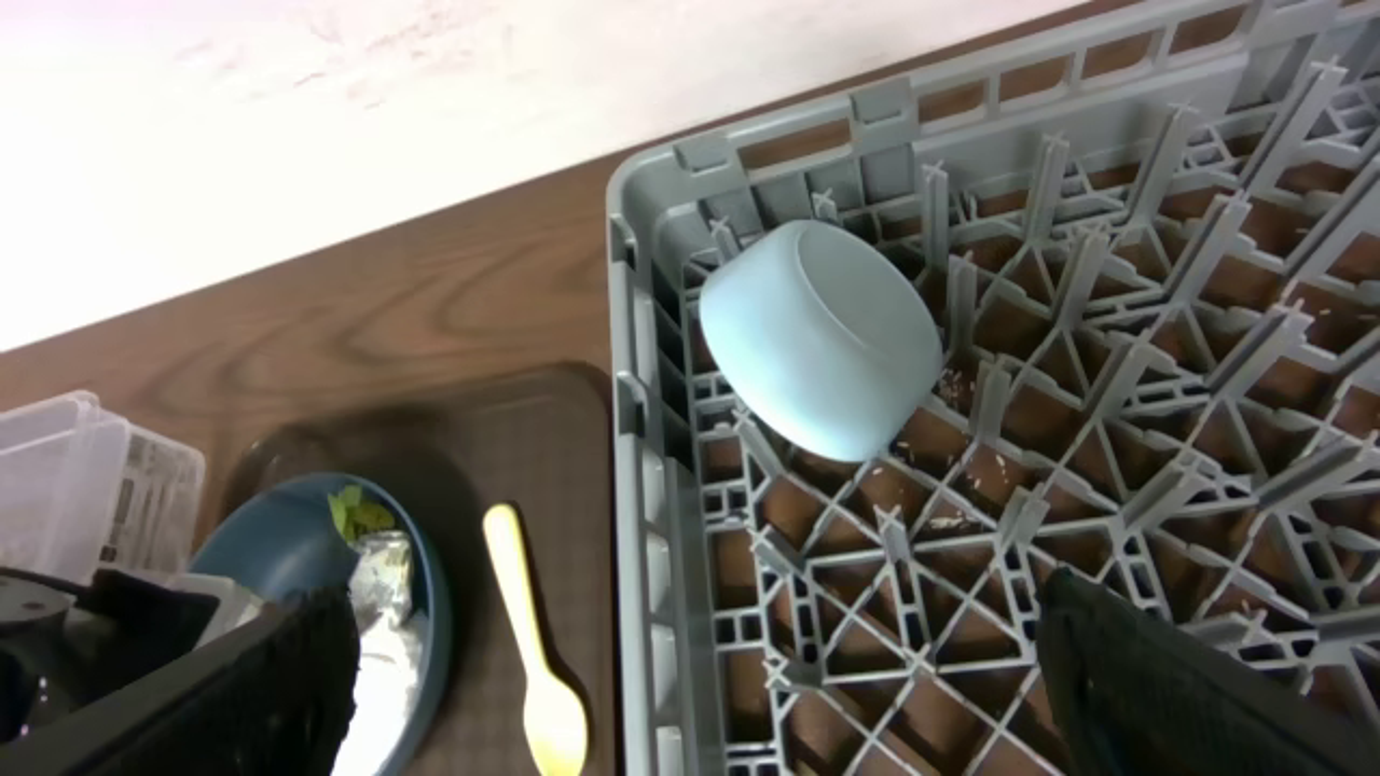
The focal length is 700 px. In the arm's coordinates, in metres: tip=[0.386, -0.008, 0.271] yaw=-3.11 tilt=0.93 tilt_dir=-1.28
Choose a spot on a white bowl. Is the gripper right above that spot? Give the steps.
White bowl: at (822, 335)
Spot straight below the gripper: (871, 702)
Gap right in the image ≈ 0.003 m
Gap up in the image ≈ 0.141 m
Image right, in the arm's axes = (cos(yaw), sin(yaw)) = (cos(-3.11), sin(-3.11)) = (-1.000, -0.032)
Image up, in the arm's axes = (-sin(yaw), cos(yaw)) = (0.032, -1.000)
Move = gap right × image right + gap up × image up = 0.003 × (-1.000, -0.032) + 0.141 × (0.032, -1.000) = (0.002, -0.141) m
New position = tip + move = (0.386, -0.008) + (0.002, -0.141) = (0.388, -0.149) m
Length of the move = √(0.002² + (-0.141)²) = 0.141 m
Lined up (within 0.02 m)? 0.141 ≥ 0.02, so no
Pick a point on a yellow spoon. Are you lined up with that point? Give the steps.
Yellow spoon: at (553, 710)
Spot straight below the gripper: (871, 702)
Gap right in the image ≈ -0.163 m
Gap up in the image ≈ -0.003 m
Image right, in the arm's axes = (cos(yaw), sin(yaw)) = (cos(-3.11), sin(-3.11)) = (-1.000, -0.032)
Image up, in the arm's axes = (-sin(yaw), cos(yaw)) = (0.032, -1.000)
Move = gap right × image right + gap up × image up = -0.163 × (-1.000, -0.032) + (-0.003) × (0.032, -1.000) = (0.163, 0.008) m
New position = tip + move = (0.386, -0.008) + (0.163, 0.008) = (0.549, 0.000) m
Length of the move = √(0.163² + 0.008²) = 0.163 m
Lined up (within 0.02 m)? 0.163 ≥ 0.02, so no
